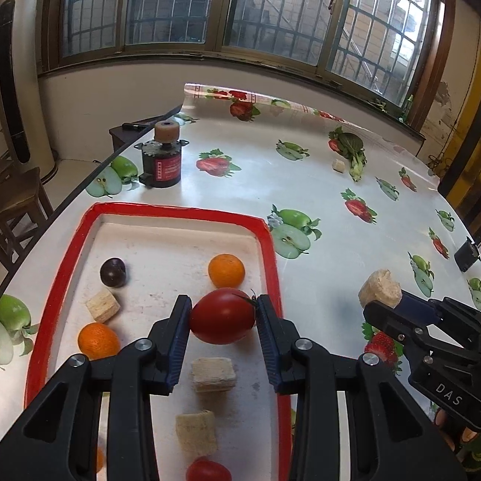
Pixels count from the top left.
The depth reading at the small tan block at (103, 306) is 16.9 centimeters.
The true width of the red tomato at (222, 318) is 3.2 centimeters.
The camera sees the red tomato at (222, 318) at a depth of 10.3 centimeters.
